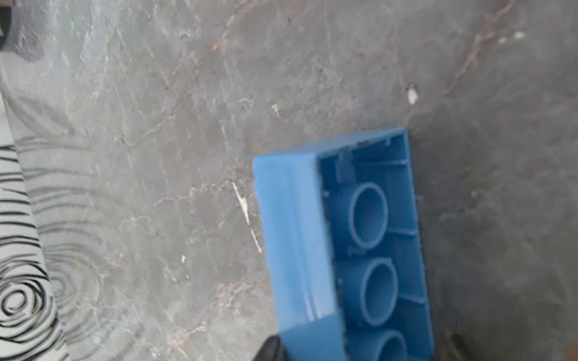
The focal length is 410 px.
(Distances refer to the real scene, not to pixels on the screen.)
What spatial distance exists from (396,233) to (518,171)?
0.100 ft

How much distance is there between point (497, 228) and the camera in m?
0.082

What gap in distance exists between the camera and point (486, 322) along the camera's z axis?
0.090 meters

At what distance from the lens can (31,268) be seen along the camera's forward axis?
46.6 cm

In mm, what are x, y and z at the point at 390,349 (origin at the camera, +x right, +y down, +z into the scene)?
(23, 34, 91)

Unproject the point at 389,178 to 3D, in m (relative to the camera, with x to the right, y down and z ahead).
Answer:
(0.024, -0.001, 0.094)

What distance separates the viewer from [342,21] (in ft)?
0.329

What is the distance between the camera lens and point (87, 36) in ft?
0.757

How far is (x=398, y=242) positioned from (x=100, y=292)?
25.7 cm

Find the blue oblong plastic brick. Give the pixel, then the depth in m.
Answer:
(346,266), 0.087 m

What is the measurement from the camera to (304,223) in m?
0.081

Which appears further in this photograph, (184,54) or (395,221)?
(184,54)

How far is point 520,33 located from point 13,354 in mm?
515

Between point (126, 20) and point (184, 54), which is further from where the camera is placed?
point (126, 20)

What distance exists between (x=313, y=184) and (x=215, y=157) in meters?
0.089

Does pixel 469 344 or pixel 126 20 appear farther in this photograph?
pixel 126 20

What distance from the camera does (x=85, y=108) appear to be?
252 millimetres

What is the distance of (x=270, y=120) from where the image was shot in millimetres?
131
